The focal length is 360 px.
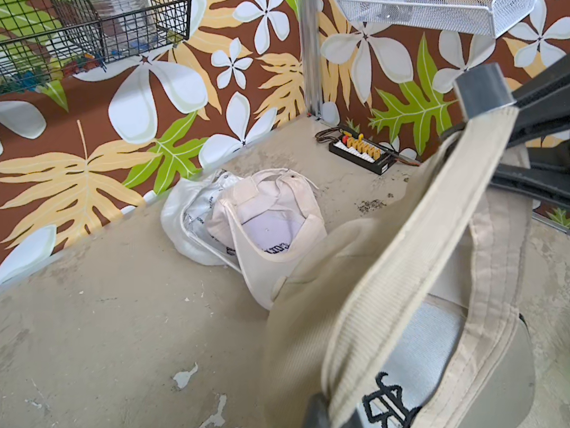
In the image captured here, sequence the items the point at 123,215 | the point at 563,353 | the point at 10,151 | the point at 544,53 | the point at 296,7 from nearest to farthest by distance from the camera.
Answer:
the point at 563,353 → the point at 544,53 → the point at 10,151 → the point at 123,215 → the point at 296,7

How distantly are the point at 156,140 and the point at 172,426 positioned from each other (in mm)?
479

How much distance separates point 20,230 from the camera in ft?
2.075

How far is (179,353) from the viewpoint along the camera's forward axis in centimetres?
48.5

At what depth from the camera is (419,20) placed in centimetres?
50.2

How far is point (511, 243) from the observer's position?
5.72 inches

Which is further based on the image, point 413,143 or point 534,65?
point 413,143

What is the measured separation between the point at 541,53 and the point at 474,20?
0.534ft

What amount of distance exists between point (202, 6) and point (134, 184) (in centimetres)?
33.2

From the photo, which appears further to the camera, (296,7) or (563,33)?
(296,7)

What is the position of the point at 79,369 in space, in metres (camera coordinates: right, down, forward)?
(-0.253, 0.184, 0.489)

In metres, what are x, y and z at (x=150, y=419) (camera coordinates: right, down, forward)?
(-0.148, 0.219, 0.430)

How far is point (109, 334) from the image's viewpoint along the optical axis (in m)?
0.520

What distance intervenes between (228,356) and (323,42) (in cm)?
68.3

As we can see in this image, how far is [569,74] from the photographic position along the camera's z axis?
0.122 metres

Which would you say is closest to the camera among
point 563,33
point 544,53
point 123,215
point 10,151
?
point 563,33

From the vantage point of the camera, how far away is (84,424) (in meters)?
0.439

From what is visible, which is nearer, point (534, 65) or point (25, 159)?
point (534, 65)

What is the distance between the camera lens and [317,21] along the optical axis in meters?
0.821

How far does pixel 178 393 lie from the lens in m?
0.447

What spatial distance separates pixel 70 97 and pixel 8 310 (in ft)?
1.006

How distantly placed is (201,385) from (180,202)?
27.4 centimetres

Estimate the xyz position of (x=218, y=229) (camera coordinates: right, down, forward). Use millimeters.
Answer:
(-91, 20, 532)
